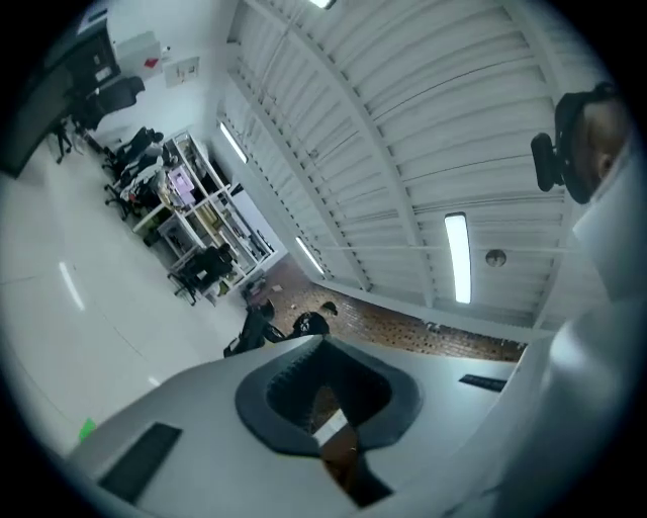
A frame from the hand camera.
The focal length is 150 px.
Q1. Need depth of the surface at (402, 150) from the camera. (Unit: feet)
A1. about 8.3 ft

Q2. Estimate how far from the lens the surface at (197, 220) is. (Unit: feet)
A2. about 18.1 ft

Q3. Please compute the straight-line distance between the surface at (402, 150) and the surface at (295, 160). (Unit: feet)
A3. about 12.4 ft

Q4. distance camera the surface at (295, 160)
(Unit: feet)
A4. about 16.0 ft

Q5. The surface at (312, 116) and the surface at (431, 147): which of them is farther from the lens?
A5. the surface at (312, 116)

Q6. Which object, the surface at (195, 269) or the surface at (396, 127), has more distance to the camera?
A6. the surface at (195, 269)

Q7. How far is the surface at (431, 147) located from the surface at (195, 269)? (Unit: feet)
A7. about 24.0 ft

